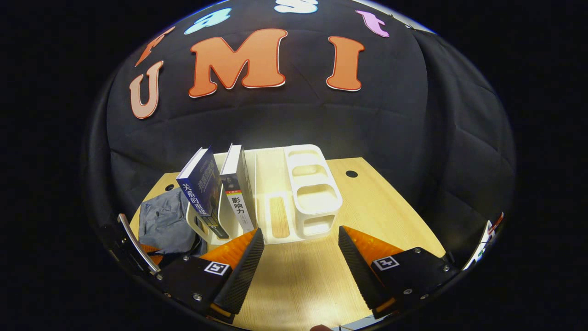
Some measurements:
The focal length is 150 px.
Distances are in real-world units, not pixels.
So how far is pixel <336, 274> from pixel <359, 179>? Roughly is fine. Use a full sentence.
As the crow flies, pixel <336, 274> to pixel <359, 179> is 42 cm.
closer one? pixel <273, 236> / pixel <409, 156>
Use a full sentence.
Comparing pixel <273, 236> with pixel <409, 156>, the nearer to the camera is pixel <273, 236>.
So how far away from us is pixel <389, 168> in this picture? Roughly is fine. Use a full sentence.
Pixel <389, 168> has a depth from the camera of 73 cm.
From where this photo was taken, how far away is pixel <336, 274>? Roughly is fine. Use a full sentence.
Seen from the camera, pixel <336, 274> lies at a depth of 25 cm.
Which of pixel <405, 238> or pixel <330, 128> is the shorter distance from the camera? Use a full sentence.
In the comparison between pixel <405, 238> and pixel <330, 128>, the closer to the camera is pixel <405, 238>.
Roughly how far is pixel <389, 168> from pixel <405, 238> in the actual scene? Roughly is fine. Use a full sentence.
The actual distance between pixel <389, 168> and pixel <405, 238> is close to 54 cm.
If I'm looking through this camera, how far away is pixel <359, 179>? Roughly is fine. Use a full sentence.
The camera is separated from pixel <359, 179> by 56 cm.
